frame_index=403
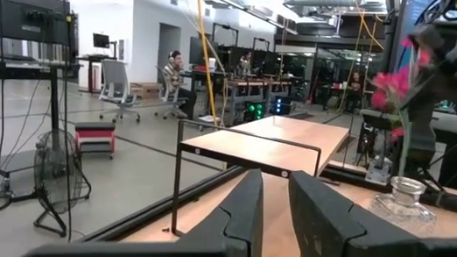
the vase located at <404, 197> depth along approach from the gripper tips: 24.3cm
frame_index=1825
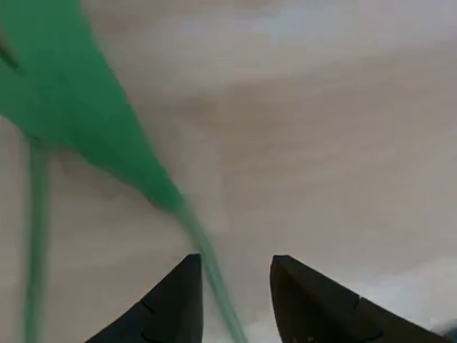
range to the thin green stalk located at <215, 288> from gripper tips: 3.5cm
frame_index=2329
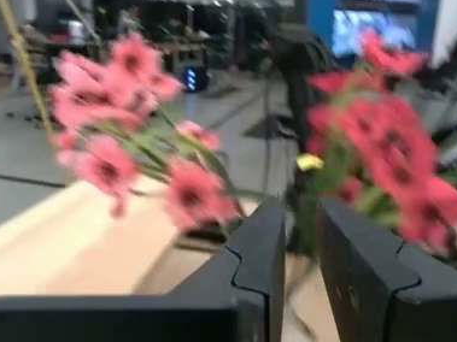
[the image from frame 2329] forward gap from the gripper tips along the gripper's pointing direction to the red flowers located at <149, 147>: 14.2cm
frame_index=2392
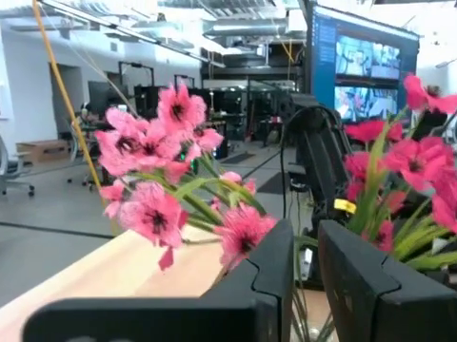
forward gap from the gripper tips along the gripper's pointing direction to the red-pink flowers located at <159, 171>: 9.3cm
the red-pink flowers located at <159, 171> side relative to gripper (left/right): left
